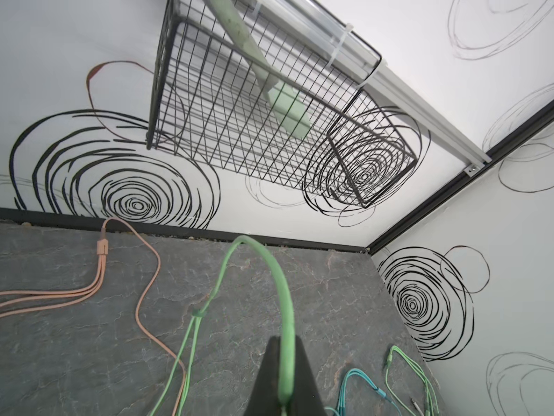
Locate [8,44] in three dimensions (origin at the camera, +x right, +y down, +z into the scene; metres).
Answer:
(-0.296, -0.169, 0.273)

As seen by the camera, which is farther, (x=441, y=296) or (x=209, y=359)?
(x=441, y=296)

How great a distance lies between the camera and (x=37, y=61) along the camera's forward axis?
289 millimetres

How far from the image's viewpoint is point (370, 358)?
54.7 centimetres

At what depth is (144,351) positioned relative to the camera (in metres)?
0.348

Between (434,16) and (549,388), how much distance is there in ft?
2.423

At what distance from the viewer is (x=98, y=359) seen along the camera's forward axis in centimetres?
31.9

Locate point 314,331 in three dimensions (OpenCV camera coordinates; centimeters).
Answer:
(8.3, 25.7, 51.3)

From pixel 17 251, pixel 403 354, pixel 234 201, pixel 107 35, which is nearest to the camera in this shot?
pixel 107 35

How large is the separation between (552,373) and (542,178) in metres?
0.406

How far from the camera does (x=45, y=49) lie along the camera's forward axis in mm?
283

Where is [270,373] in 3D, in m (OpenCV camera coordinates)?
(-0.002, 0.047, 0.071)

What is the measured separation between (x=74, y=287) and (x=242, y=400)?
301mm

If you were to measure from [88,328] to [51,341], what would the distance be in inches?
1.47

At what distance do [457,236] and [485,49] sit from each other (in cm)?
46.4

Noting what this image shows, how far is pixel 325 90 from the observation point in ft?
1.151

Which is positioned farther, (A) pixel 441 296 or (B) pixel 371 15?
(A) pixel 441 296

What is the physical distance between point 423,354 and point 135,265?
0.814 metres

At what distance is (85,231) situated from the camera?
409mm

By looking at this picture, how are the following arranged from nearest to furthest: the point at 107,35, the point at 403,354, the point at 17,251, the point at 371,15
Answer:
the point at 107,35 → the point at 371,15 → the point at 17,251 → the point at 403,354

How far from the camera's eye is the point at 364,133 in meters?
0.477

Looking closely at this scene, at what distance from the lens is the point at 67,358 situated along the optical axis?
12.03 inches

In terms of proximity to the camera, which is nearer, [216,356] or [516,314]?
[216,356]
